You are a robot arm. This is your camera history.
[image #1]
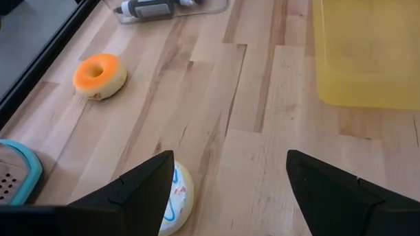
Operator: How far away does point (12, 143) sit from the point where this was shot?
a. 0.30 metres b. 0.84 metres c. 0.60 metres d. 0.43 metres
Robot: a. 0.30 metres
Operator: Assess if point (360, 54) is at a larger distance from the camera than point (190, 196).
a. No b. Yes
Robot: b. Yes
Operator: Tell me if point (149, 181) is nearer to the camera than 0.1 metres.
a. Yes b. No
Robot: a. Yes
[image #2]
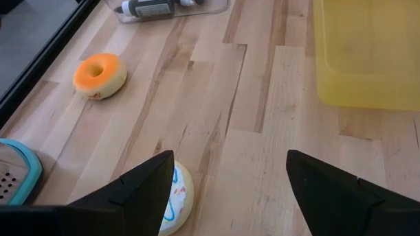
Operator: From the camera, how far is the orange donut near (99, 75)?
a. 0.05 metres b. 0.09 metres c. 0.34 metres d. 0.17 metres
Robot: c. 0.34 metres
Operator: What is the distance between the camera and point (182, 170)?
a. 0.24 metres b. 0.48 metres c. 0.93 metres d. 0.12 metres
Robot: a. 0.24 metres
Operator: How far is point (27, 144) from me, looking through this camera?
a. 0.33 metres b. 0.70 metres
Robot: a. 0.33 metres
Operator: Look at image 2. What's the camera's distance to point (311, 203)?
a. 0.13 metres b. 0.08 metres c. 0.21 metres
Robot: b. 0.08 metres
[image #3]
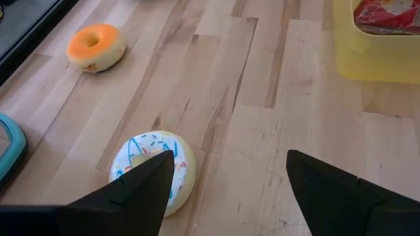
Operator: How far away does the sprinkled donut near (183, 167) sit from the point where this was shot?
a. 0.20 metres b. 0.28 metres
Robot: a. 0.20 metres
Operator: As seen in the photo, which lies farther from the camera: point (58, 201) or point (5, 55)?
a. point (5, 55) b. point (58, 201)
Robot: a. point (5, 55)
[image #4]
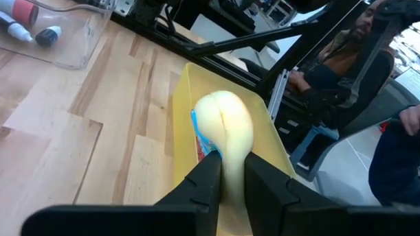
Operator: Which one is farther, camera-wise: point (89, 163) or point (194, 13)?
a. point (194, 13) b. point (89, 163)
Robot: a. point (194, 13)
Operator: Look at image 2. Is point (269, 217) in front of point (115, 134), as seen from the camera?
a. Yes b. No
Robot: a. Yes
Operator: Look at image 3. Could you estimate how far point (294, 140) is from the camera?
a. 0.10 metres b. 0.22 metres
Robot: b. 0.22 metres
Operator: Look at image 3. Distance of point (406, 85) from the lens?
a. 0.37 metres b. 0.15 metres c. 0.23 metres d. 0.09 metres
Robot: c. 0.23 metres
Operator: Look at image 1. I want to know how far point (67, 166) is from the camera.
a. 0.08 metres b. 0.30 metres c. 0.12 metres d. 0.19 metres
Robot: b. 0.30 metres
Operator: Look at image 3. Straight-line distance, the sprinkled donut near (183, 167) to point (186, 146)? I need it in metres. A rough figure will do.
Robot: 0.02 metres
